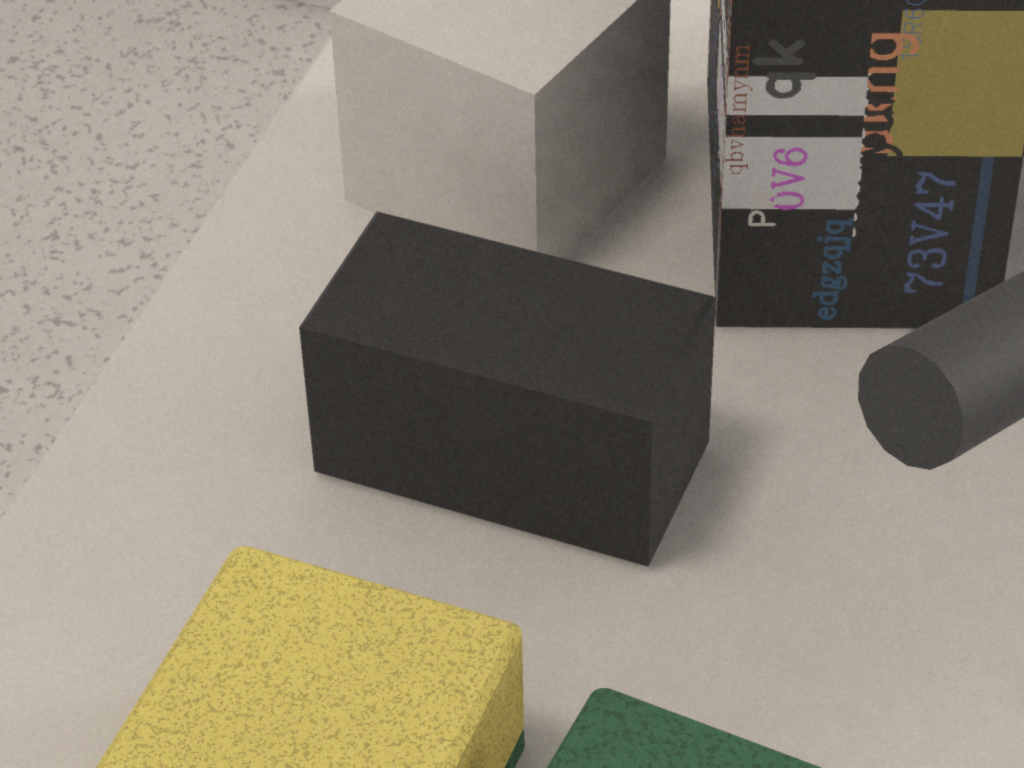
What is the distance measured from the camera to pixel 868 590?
0.57 metres

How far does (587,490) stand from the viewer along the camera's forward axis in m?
0.57

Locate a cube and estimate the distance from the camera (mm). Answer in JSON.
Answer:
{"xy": [501, 111], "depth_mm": 615}

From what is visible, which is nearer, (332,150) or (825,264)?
(825,264)

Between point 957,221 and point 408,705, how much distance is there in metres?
0.19

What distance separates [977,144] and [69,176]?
1621 millimetres

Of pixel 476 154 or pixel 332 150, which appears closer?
pixel 476 154

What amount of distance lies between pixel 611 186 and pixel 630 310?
0.323 feet

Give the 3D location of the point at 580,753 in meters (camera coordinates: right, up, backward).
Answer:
(0.013, -0.071, -0.494)

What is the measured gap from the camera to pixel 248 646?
51.5 cm

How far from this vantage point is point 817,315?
24.81 inches

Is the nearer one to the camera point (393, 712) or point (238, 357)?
point (393, 712)

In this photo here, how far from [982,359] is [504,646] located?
134 mm

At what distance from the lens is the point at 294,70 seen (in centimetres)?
223.4

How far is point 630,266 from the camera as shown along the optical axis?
652mm

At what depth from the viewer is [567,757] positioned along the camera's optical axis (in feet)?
1.62

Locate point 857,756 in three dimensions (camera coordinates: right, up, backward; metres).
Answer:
(0.072, -0.078, -0.541)

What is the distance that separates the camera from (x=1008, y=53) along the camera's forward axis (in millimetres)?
573
